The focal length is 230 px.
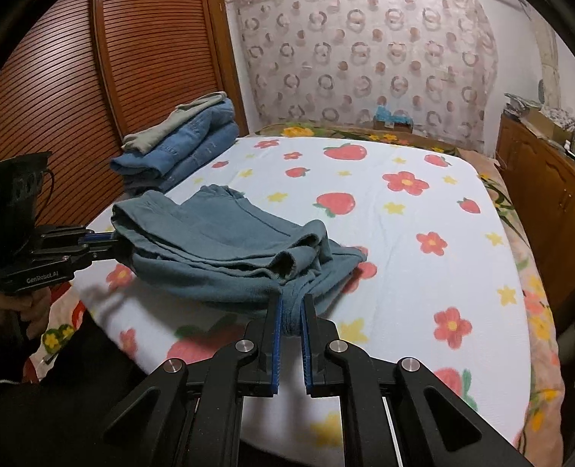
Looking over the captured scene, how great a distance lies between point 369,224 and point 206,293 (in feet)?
0.60

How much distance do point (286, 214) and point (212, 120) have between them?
30.6 centimetres

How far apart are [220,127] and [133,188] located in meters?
0.23

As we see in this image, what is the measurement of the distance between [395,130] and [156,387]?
6.394 ft

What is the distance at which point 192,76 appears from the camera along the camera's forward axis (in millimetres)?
992

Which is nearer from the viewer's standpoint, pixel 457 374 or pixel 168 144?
pixel 457 374

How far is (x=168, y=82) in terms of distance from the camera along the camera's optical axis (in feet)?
2.85

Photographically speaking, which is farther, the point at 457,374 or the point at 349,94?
the point at 349,94

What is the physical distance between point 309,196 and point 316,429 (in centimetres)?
25.7

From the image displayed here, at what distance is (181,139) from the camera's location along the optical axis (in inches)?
15.00

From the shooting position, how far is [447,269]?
0.597 ft

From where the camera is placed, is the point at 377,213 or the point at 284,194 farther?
the point at 284,194

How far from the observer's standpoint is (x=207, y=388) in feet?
0.18

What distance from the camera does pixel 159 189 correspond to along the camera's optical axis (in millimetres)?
368

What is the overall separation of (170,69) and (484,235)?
1308 millimetres

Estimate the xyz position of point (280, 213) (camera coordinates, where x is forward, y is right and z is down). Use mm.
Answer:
(282, -8, -24)

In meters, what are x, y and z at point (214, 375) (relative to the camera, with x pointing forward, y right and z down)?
(0.059, -0.022, 0.042)

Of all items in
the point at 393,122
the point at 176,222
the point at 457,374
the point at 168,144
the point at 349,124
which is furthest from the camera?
the point at 349,124

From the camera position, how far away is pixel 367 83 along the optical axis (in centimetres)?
163.1

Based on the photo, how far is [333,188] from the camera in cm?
31.0

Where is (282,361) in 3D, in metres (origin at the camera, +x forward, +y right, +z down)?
(0.147, -0.003, 0.088)

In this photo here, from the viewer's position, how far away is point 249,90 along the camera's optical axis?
81.68 inches

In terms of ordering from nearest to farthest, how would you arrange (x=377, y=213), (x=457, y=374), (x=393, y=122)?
(x=457, y=374) → (x=377, y=213) → (x=393, y=122)
